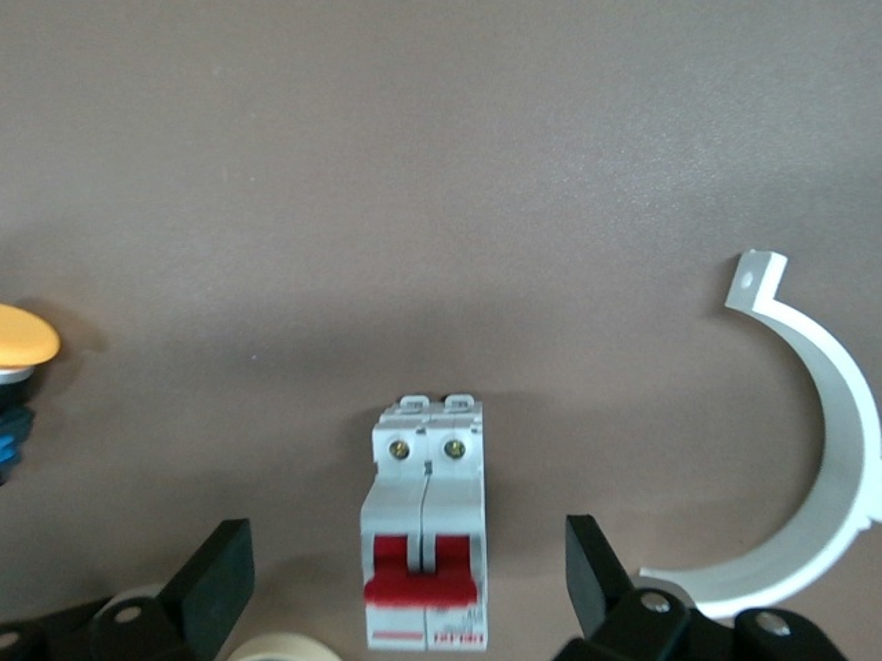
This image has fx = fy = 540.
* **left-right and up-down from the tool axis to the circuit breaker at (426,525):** Right by 0.006 metres, then up by 0.006 metres
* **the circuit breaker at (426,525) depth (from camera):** 0.152 metres
